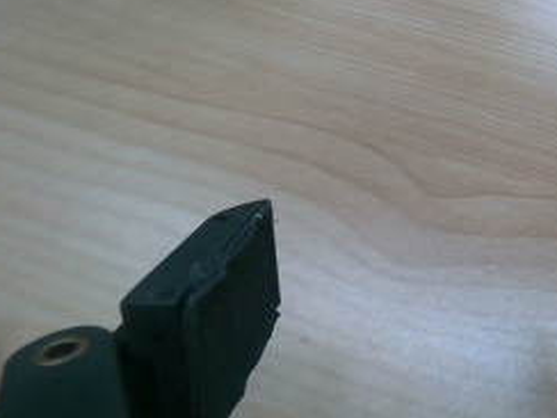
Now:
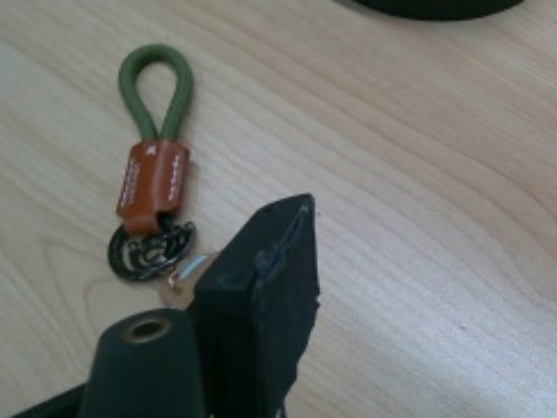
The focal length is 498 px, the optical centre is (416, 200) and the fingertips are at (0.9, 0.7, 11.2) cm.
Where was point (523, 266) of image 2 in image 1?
[370, 234]
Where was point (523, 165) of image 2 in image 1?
[349, 111]
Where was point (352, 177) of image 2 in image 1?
[128, 184]
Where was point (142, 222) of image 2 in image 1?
out of view
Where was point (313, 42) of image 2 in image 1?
[56, 32]
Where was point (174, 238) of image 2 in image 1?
out of view
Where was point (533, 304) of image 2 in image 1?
[391, 280]
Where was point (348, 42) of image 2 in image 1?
[102, 22]
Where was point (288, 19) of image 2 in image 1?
[16, 12]
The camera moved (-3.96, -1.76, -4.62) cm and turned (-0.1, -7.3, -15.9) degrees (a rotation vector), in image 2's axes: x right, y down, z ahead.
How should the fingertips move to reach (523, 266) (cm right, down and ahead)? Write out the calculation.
Same point in image 1: (370, 234)
Lens distortion: small
Corrected for the turn = (370, 234) rotated by (0.1, 7.3, 15.9) degrees = (425, 228)
Disparity in x = 425 - 523 = -98 px
Pixels from centre = 425 - 416 = 9 px
Depth = (focal length × move right - pixels from centre × move ahead) / disparity = (498 × (-3.96) - 9 × (-4.62)) / (-98) = (-1972.08 - (-41.58)) / (-98) = -1930.5 / (-98) = 19.7 cm
Right of the camera = (x - centre x) × depth / focal length = (523 - 416) × 19.7 / 498 = 4.2 cm
Down from the camera = (y - centre y) × depth / focal length = (266 - 200) × 19.7 / 498 = 2.6 cm
From the fingertips = (right, down, depth) - fingertips = (4.2, 2.6, 19.7) - (0.9, 0.7, 11.2) = (3.3, 1.9, 8.5) cm
Would closing now pinch that exact spot? no
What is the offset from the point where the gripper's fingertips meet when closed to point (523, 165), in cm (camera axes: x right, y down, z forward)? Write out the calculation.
Same point in image 1: (349, 111)
Lens distortion: small
Corrected for the turn = (349, 111) rotated by (0.1, 7.3, 15.9) degrees = (439, 104)
Disparity in x = 439 - 523 = -84 px
Pixels from centre = 439 - 416 = 23 px
Depth = (focal length × move right - pixels from centre × move ahead) / disparity = (498 × (-3.96) - 23 × (-4.62)) / (-84) = (-1972.08 - (-106.26)) / (-84) = -1865.82 / (-84) = 22.2 cm
Right of the camera = (x - centre x) × depth / focal length = (523 - 416) × 22.2 / 498 = 4.8 cm
Down from the camera = (y - centre y) × depth / focal length = (165 - 200) × 22.2 / 498 = -1.6 cm
From the fingertips = (right, down, depth) - fingertips = (4.8, -1.6, 22.2) - (0.9, 0.7, 11.2) = (3.9, -2.3, 11.0) cm
Would closing now pinch that exact spot? no
